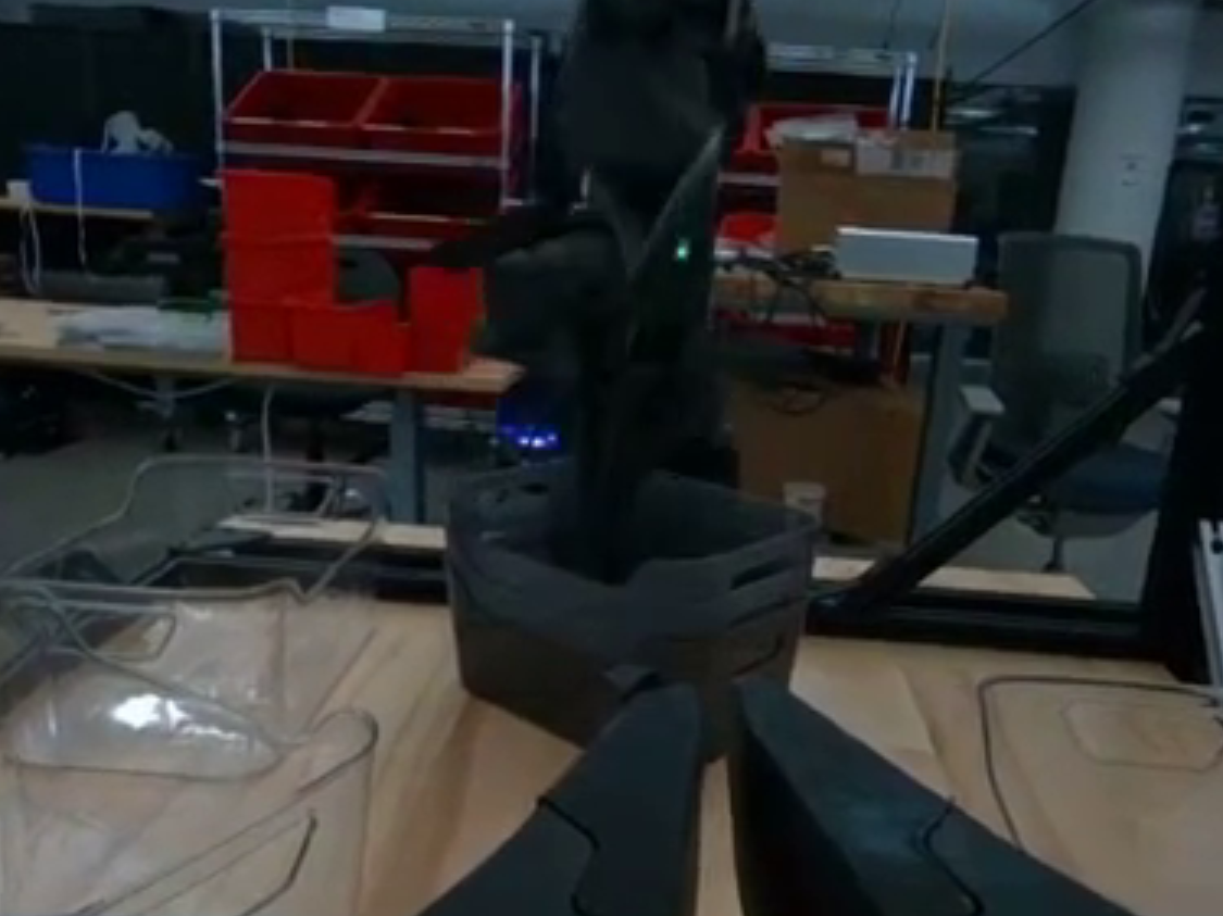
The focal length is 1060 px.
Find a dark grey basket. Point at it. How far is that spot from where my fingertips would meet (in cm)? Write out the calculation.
Where the fingertips would meet: at (730, 735), depth ≈ 11.0 cm
Dark grey basket: at (565, 637), depth ≈ 56.5 cm
Ahead = object depth - fingertip depth = 56.5 - 11.0 = 45.5 cm
Right of the fingertips ≈ -4.6 cm
Down from the fingertips ≈ 2.7 cm
Distance = √(ahead² + right² + down²) = √(45.5² + (-4.6)² + 2.7²) = 45.8 cm
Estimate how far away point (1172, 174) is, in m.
4.632
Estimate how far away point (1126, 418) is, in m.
0.758
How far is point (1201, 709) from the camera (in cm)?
69.5
